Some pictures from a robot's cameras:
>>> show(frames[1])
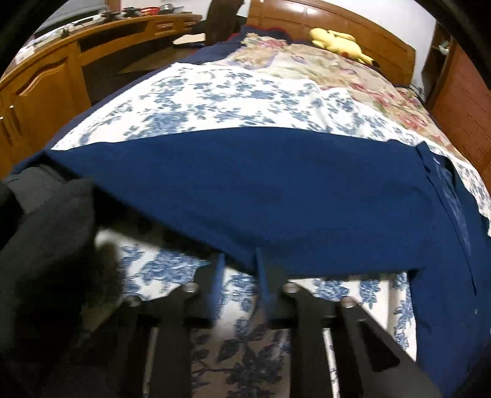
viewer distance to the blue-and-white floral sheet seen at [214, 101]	22.6 centimetres
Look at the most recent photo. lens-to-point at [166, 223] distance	10.6 centimetres
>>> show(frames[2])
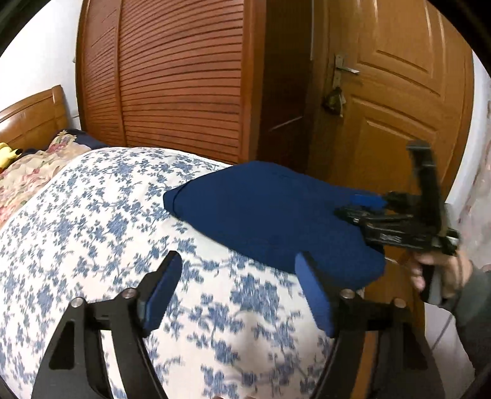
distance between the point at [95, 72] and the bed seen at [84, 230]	103.8 centimetres
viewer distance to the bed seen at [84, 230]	30.7 centimetres
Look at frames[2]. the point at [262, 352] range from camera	16.7 centimetres
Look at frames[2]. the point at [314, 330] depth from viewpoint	18.6 centimetres
